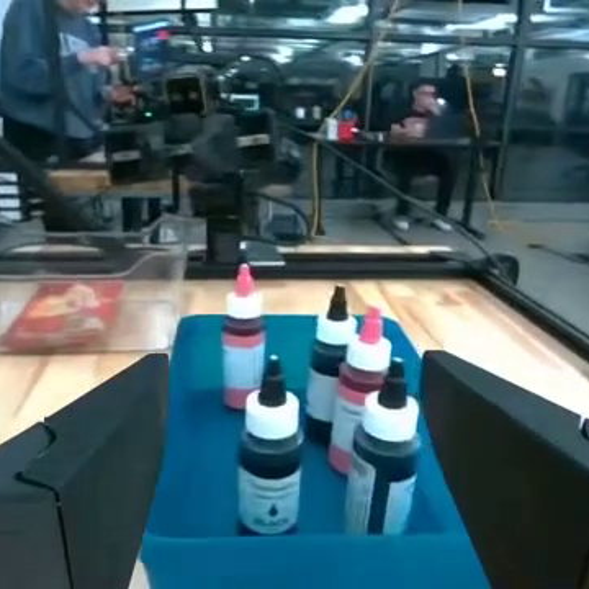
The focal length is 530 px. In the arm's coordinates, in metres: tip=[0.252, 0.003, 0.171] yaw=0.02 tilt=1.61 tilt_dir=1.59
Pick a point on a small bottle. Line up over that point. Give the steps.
Small bottle: pixel (364, 368)
Going straight down, the gripper lands: below the image
Offset right in the image ≈ 0.054 m
Offset up in the image ≈ 0.200 m
Image right, in the arm's axes = (cos(yaw), sin(yaw)) = (cos(0.02), sin(0.02)) = (1.000, 0.020)
Image up, in the arm's axes = (-sin(yaw), cos(yaw)) = (-0.020, 1.000)
Move = offset right · image right + offset up · image up = 0.054 · (1.000, 0.020) + 0.200 · (-0.020, 1.000) = (0.050, 0.201) m
Goal = tip + move = (0.252, 0.003) + (0.050, 0.201) = (0.302, 0.204) m
Distance to move = √(0.050² + 0.201²) = 0.207 m
Lined up before moving (within 0.02 m)? 0.207 ≥ 0.02, so no
